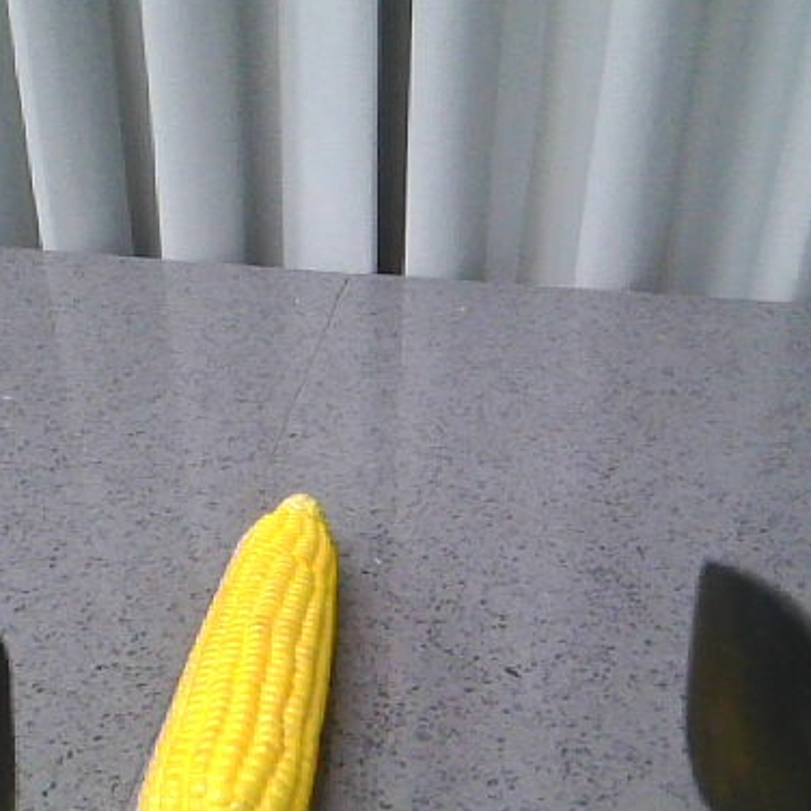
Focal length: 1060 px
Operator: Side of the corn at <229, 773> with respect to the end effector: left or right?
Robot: left
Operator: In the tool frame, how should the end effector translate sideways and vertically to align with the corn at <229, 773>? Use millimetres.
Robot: left: 34 millimetres and down: 137 millimetres
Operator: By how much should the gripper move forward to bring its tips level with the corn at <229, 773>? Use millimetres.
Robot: about 149 millimetres
